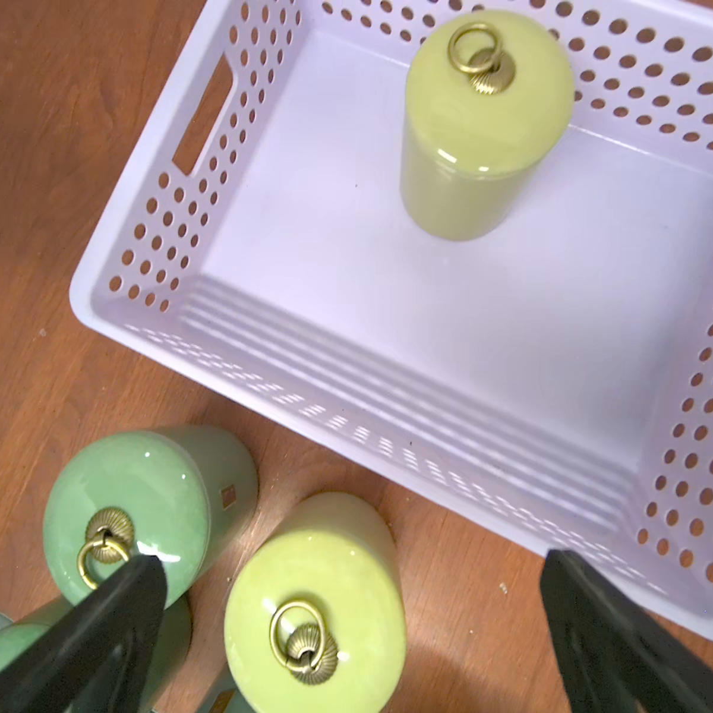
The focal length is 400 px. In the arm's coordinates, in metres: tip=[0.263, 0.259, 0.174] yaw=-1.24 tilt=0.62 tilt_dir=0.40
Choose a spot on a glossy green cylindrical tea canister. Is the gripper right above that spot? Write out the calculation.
Glossy green cylindrical tea canister: at (491, 70)
Going straight down, the gripper lands at: (372, 477)
Gap right in the picture ≈ 0.056 m
Gap up in the picture ≈ 0.182 m
Picture right, in the arm's axes = (cos(yaw), sin(yaw)) = (cos(-1.24), sin(-1.24)) = (0.325, -0.946)
Picture up, in the arm's axes = (-sin(yaw), cos(yaw)) = (0.946, 0.325)
Move = gap right · picture right + gap up · picture up = 0.056 · (0.325, -0.946) + 0.182 · (0.946, 0.325) = (0.190, 0.006) m
Target = tip + move = (0.263, 0.259) + (0.190, 0.006) = (0.453, 0.265) m
Length of the move = √(0.190² + 0.006²) = 0.190 m
Lined up (within 0.02 m)? 0.190 ≥ 0.02, so no
